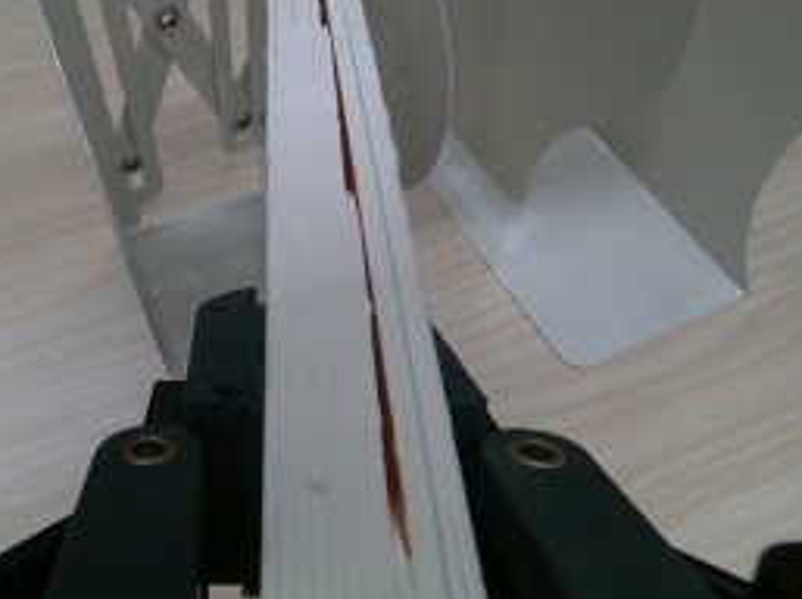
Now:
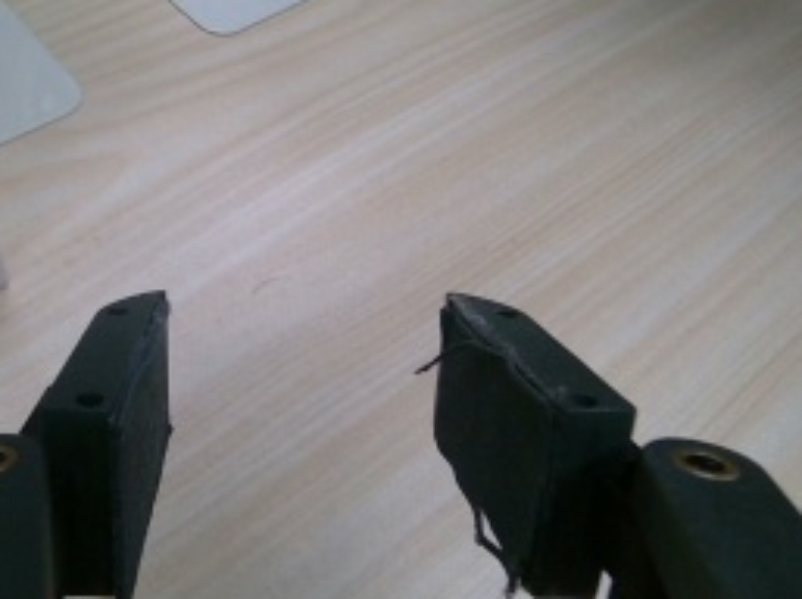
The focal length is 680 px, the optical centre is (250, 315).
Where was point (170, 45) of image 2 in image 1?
[527, 372]
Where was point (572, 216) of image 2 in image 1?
out of view
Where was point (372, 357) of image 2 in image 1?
out of view
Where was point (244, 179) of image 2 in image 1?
hidden
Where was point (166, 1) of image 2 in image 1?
[527, 319]
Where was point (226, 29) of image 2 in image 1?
[582, 361]
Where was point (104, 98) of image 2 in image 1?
hidden
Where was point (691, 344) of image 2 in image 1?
out of view
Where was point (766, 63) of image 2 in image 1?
out of view
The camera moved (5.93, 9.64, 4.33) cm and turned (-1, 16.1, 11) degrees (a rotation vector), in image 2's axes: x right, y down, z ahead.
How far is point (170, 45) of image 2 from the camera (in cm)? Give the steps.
Match in image 1: (527, 372)
Lens distortion: small
With the camera's turn undone = (527, 372) rotated by (1, -16.1, -11) degrees = (327, 324)
Shift in y = 324 − 45 = 279 px
Pixels from centre = 324 − 315 = 9 px
Depth = (focal length × move down − pixels from centre × move ahead) / shift = (680 × 9.64 − 9 × 4.33) / 279 = (6555.2 − 38.97) / 279 = 6516.23 / 279 = 23.4 cm
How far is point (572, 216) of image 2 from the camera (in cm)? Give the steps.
Match in image 1: out of view, so can't triangulate
Depth ≈ 21.4 cm
